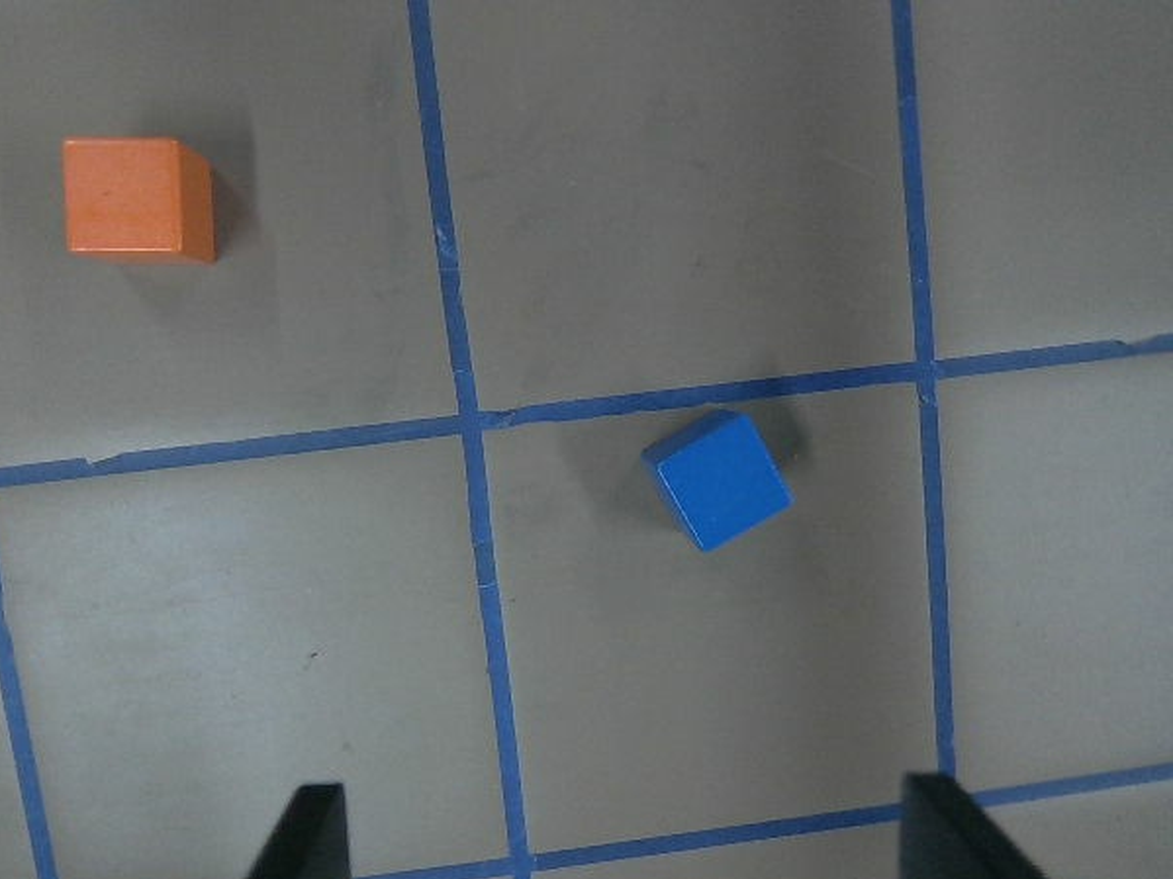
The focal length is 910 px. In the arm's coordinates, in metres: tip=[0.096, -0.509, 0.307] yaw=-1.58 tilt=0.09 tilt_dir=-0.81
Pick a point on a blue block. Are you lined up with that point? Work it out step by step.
Blue block: pixel (717, 478)
Where the gripper would land: (538, 552)
Gap right in the image ≈ 0.082 m
Gap up in the image ≈ 0.039 m
Image right, in the arm's axes = (cos(yaw), sin(yaw)) = (cos(-1.58), sin(-1.58)) = (-0.009, -1.000)
Image up, in the arm's axes = (-sin(yaw), cos(yaw)) = (1.000, -0.009)
Move = gap right × image right + gap up × image up = 0.082 × (-0.009, -1.000) + 0.039 × (1.000, -0.009) = (0.038, -0.082) m
Goal = tip + move = (0.096, -0.509) + (0.038, -0.082) = (0.134, -0.591) m
Distance to move = √(0.038² + (-0.082)²) = 0.090 m
Lined up (within 0.02 m)? 0.090 ≥ 0.02, so no
